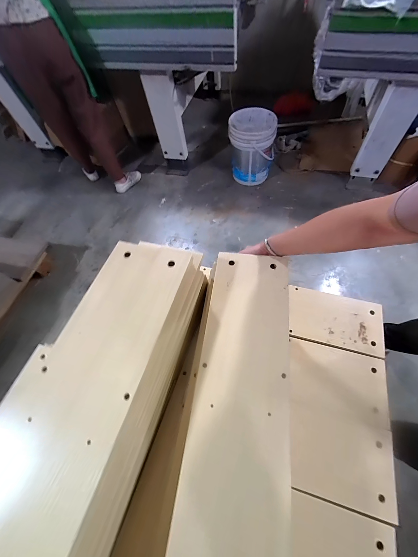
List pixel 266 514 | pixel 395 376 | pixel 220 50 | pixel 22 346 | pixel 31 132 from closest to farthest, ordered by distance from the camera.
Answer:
pixel 266 514
pixel 395 376
pixel 220 50
pixel 22 346
pixel 31 132

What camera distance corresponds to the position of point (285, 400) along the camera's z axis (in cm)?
39.6

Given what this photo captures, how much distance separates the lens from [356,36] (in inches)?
39.44

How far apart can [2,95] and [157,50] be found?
1.352 meters

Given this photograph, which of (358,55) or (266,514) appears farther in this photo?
(358,55)

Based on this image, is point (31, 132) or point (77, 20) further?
point (31, 132)

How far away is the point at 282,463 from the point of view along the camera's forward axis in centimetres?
35.3

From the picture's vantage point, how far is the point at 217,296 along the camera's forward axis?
0.483 m

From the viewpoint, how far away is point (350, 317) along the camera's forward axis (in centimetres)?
64.1

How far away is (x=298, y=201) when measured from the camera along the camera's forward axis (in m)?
1.584

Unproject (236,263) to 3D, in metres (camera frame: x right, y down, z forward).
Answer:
(0.069, -0.036, 0.509)

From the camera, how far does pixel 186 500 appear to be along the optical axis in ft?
1.079

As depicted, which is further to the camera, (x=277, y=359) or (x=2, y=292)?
(x=2, y=292)

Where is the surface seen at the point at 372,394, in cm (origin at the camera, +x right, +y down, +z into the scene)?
(42.3, 29.6, 53.3)

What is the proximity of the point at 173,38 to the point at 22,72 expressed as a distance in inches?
31.24

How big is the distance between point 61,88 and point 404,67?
1825 millimetres

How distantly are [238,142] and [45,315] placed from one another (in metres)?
1.669

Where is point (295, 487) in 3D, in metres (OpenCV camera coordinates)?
(0.199, 0.465, 0.481)

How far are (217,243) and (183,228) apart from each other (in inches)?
10.11

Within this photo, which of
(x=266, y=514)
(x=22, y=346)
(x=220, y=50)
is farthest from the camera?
(x=22, y=346)

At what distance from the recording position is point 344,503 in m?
0.457

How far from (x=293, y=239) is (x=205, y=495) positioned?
18.07 inches

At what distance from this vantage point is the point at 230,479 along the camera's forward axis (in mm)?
345
